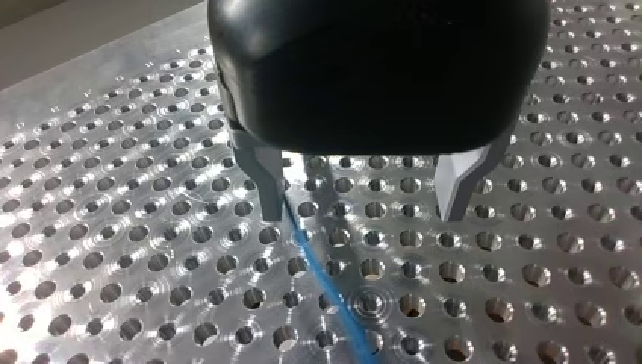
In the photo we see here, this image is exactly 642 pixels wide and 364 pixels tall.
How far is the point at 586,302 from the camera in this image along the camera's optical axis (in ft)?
0.502

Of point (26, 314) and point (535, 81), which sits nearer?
point (26, 314)

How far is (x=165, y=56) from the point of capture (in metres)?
0.292

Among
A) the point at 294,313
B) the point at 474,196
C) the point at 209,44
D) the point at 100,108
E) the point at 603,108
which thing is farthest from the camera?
the point at 209,44

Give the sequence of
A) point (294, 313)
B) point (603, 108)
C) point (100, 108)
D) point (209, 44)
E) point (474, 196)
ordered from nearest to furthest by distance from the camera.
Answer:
point (294, 313)
point (474, 196)
point (603, 108)
point (100, 108)
point (209, 44)

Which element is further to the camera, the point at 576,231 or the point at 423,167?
the point at 423,167

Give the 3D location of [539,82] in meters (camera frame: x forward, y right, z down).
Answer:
(0.231, 0.107, -0.057)

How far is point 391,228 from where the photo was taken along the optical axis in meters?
0.183

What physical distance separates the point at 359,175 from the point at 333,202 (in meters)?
0.019

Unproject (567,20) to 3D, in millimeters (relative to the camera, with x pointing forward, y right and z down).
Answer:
(265, 138, -101)

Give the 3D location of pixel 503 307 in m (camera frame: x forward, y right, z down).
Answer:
(0.157, 0.060, 0.038)

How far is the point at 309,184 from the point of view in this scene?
20.6 cm

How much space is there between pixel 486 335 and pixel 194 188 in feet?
0.449

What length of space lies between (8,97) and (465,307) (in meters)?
0.289

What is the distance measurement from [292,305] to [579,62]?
19.4cm

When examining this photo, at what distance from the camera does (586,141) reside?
0.200 meters

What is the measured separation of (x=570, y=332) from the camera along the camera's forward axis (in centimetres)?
14.7

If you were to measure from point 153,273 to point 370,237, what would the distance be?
87 mm

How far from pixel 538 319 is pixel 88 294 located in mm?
164

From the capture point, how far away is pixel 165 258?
0.613 feet

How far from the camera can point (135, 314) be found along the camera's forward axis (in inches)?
6.72

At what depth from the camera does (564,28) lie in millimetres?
261
